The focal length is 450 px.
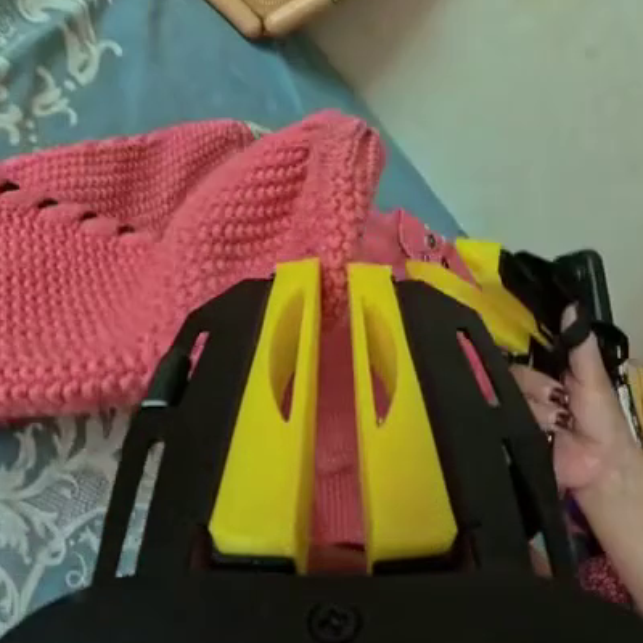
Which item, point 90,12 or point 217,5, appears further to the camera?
point 217,5

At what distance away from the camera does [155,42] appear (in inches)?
18.20

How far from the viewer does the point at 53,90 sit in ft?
1.142

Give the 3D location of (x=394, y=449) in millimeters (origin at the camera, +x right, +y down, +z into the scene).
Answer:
(13, 23, 78)

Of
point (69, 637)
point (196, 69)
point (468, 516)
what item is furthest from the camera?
point (196, 69)

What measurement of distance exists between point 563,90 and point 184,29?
70.7 cm

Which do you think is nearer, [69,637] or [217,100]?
[69,637]

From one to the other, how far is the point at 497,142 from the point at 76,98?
79.7cm

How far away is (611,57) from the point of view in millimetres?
660

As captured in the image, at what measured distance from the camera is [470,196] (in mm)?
963

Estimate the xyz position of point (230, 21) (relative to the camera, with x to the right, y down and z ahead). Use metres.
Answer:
(-0.142, -0.452, 0.585)

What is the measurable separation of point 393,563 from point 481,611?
0.018 m

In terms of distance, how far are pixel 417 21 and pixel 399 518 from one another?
87.8 cm

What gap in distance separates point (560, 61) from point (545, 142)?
177 millimetres

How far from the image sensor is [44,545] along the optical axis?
252 mm

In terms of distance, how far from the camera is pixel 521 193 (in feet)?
3.053

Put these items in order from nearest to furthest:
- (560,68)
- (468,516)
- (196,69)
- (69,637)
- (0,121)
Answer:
(69,637) → (468,516) → (0,121) → (196,69) → (560,68)

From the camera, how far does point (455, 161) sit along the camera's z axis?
0.906 metres

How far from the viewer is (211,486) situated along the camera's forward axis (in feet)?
0.236

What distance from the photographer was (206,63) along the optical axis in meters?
0.525

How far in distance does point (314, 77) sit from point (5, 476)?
0.742 m

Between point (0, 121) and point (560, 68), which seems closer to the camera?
point (0, 121)

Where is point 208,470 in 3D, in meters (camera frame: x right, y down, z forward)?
(-0.019, 0.026, 0.074)
